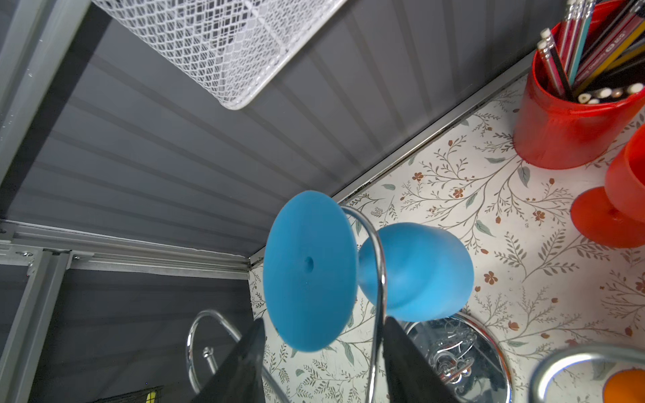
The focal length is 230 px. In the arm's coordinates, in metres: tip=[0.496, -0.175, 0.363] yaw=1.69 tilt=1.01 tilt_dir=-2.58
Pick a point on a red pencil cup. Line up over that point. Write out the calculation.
Red pencil cup: pixel (565, 132)
Going straight down, the gripper lands at: (329, 331)
Offset right in the picture ≈ 0.173 m
Offset up in the picture ≈ 0.176 m
Picture right, in the arm's axes = (cos(yaw), sin(yaw)) = (cos(1.69), sin(1.69)) = (-0.119, 0.993)
Picture up, in the arm's axes = (-sin(yaw), cos(yaw)) = (-0.993, -0.119)
Move = offset right · picture right + offset up · picture up = 0.173 · (-0.119, 0.993) + 0.176 · (-0.993, -0.119) = (-0.195, 0.151) m
Goal = tip + move = (0.496, -0.175) + (-0.195, 0.151) = (0.301, -0.024) m
Length of the move = √((-0.195)² + 0.151²) = 0.247 m
Lined up to begin with (within 0.02 m)? 0.247 ≥ 0.02, so no
